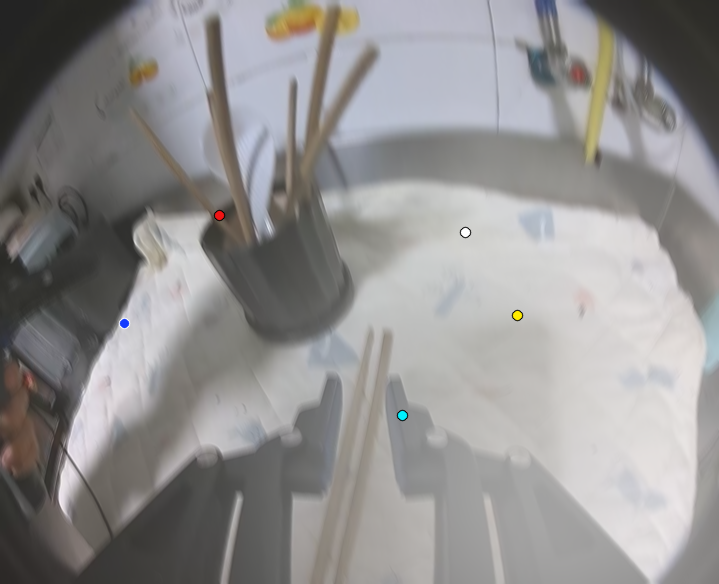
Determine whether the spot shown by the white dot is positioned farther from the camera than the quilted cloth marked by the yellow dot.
Yes.
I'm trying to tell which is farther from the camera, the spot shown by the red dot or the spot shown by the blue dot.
spot shown by the blue dot
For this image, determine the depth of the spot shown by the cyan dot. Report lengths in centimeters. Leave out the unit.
9.4
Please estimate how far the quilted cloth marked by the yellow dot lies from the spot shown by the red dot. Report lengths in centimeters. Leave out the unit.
27.4
